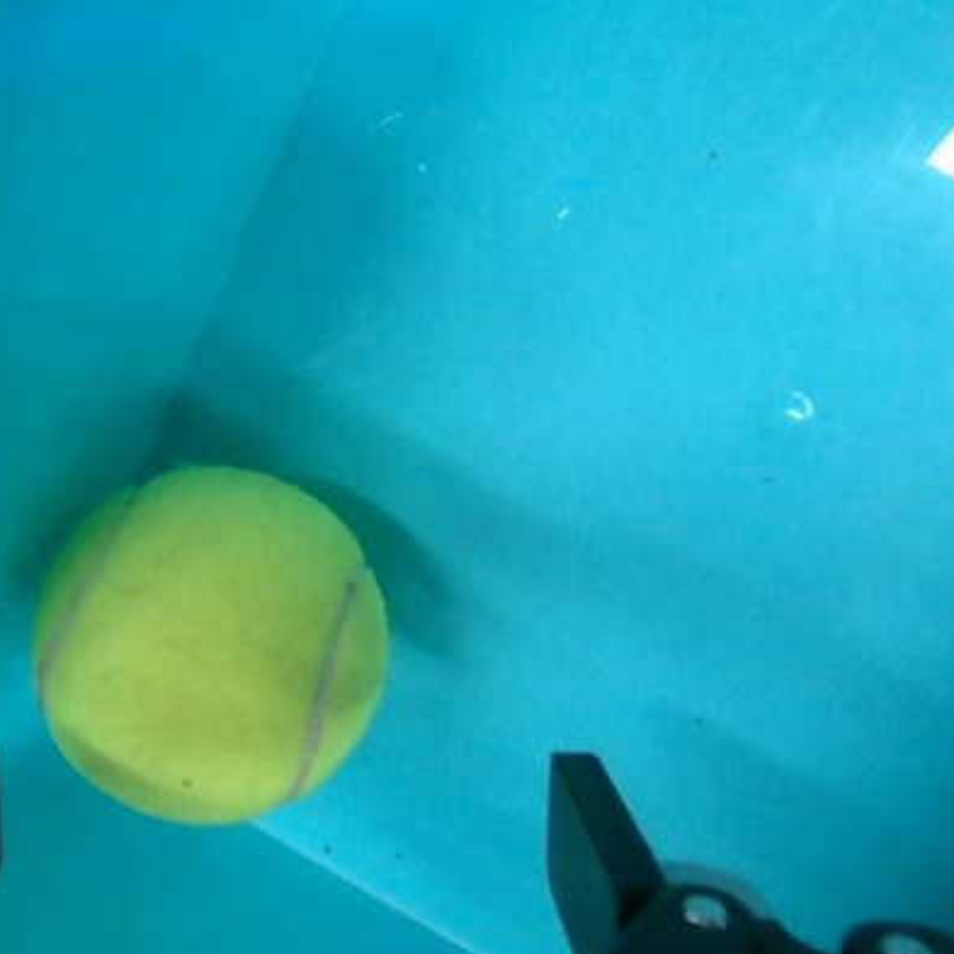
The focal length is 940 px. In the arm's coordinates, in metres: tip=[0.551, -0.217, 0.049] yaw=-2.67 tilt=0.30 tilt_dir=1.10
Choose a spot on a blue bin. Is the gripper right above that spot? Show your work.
Blue bin: pixel (620, 219)
Spot straight below the gripper: (282, 771)
Offset right in the image ≈ 0.053 m
Offset up in the image ≈ 0.092 m
Image right, in the arm's axes = (cos(yaw), sin(yaw)) = (cos(-2.67), sin(-2.67)) = (-0.891, -0.454)
Image up, in the arm's axes = (-sin(yaw), cos(yaw)) = (0.454, -0.891)
Move = offset right × image right + offset up × image up = 0.053 × (-0.891, -0.454) + 0.092 × (0.454, -0.891) = (-0.005, -0.106) m
New position = tip + move = (0.551, -0.217) + (-0.005, -0.106) = (0.546, -0.323) m
Distance to move = √((-0.005)² + (-0.106)²) = 0.106 m
Lined up (within 0.02 m)? 0.106 ≥ 0.02, so no
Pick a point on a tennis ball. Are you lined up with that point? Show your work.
Tennis ball: pixel (209, 615)
Spot straight below the gripper: (282, 771)
Offset right in the image ≈ -0.012 m
Offset up in the image ≈ 0.029 m
Image right, in the arm's axes = (cos(yaw), sin(yaw)) = (cos(-2.67), sin(-2.67)) = (-0.891, -0.454)
Image up, in the arm's axes = (-sin(yaw), cos(yaw)) = (0.454, -0.891)
Move = offset right × image right + offset up × image up = -0.012 × (-0.891, -0.454) + 0.029 × (0.454, -0.891) = (0.024, -0.020) m
New position = tip + move = (0.551, -0.217) + (0.024, -0.020) = (0.575, -0.237) m
Distance to move = √(0.024² + (-0.020)²) = 0.031 m
Lined up (within 0.02 m)? 0.031 ≥ 0.02, so no
